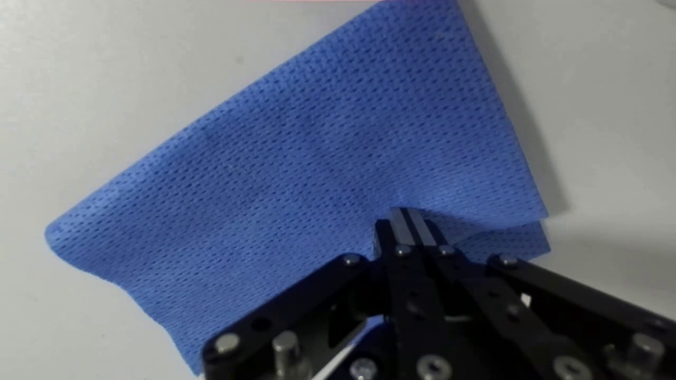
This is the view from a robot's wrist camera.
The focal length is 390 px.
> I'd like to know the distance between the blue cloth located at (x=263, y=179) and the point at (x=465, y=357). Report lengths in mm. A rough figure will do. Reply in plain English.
About 108 mm apart.
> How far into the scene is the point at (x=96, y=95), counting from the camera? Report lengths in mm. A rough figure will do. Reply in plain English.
Maybe 160 mm.
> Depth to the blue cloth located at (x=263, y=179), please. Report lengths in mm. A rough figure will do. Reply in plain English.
Roughly 160 mm from the viewpoint.
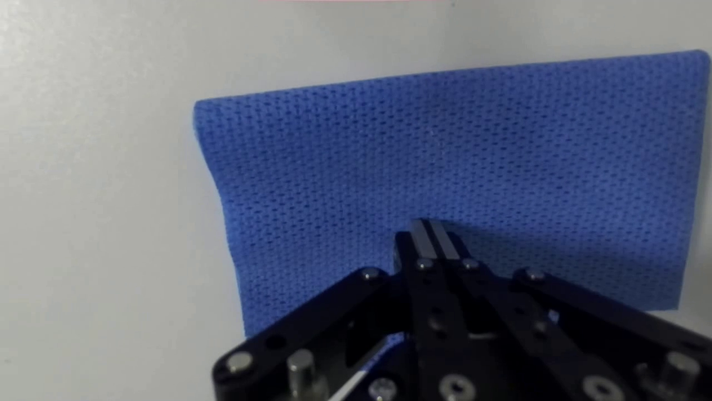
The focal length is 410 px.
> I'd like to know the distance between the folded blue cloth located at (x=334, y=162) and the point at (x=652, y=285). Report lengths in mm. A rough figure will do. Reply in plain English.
About 150 mm apart.
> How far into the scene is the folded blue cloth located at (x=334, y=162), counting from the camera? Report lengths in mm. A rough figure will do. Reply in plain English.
Maybe 163 mm.
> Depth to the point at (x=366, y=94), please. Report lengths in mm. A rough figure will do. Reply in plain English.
Roughly 154 mm from the viewpoint.
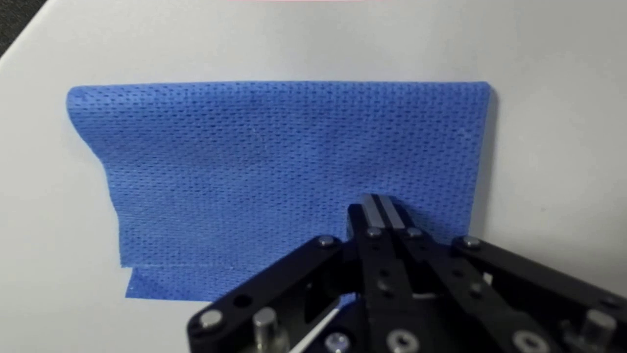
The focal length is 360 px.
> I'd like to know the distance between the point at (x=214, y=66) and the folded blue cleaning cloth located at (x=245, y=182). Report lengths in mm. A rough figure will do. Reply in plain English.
About 57 mm apart.
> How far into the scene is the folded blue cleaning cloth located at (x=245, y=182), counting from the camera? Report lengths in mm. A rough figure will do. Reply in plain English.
Maybe 180 mm.
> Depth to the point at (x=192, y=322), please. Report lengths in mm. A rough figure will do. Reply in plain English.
Roughly 82 mm from the viewpoint.
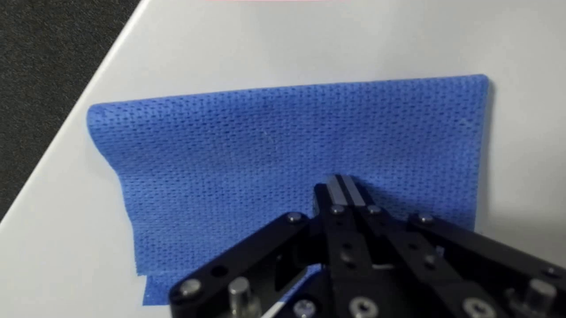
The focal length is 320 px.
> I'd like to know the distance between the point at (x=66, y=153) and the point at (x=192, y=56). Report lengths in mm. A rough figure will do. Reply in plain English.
About 93 mm apart.
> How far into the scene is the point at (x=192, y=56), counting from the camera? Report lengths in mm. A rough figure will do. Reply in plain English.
Maybe 160 mm.
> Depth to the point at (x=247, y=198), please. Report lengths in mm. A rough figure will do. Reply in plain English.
Roughly 180 mm from the viewpoint.
